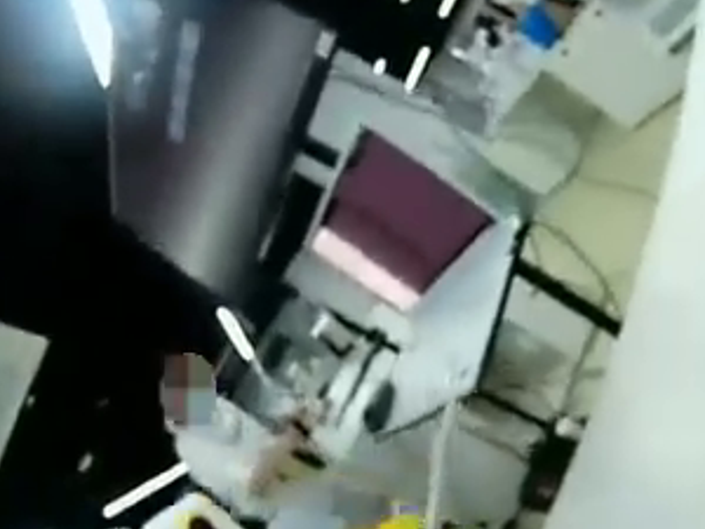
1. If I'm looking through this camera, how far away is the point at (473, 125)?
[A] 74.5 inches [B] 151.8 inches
[B] 151.8 inches
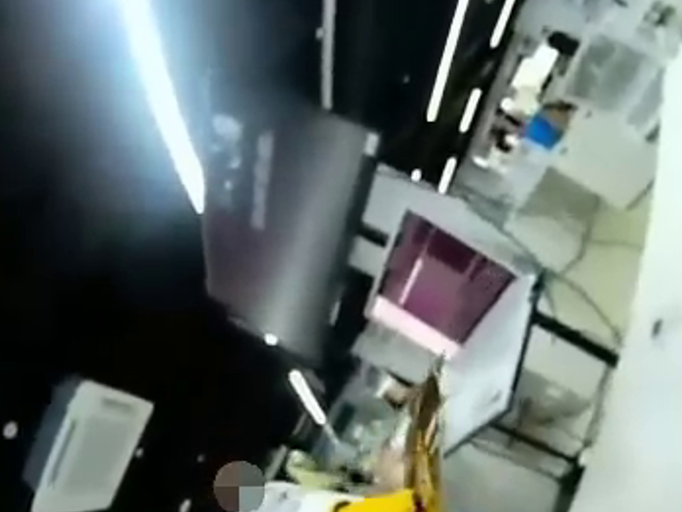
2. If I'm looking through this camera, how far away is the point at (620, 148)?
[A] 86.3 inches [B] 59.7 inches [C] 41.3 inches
[A] 86.3 inches
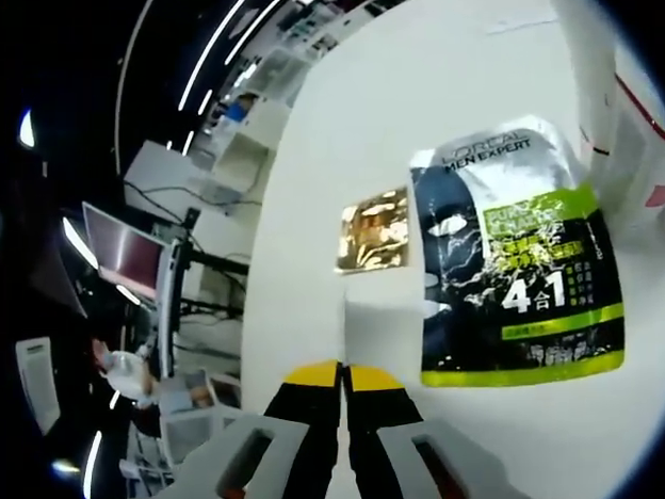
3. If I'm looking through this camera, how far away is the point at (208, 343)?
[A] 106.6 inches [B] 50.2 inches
[B] 50.2 inches
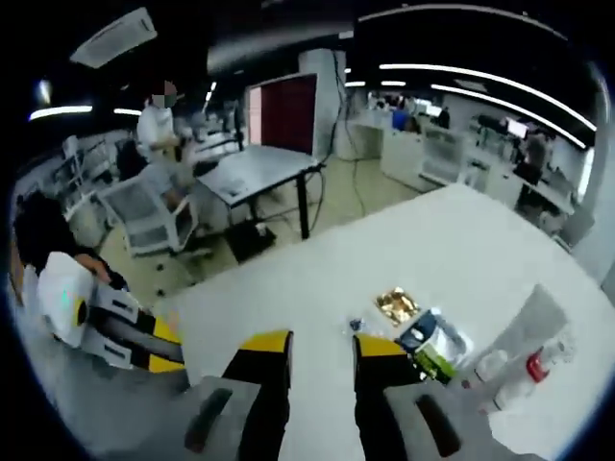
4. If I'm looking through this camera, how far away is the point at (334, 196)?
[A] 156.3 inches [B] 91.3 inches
[B] 91.3 inches
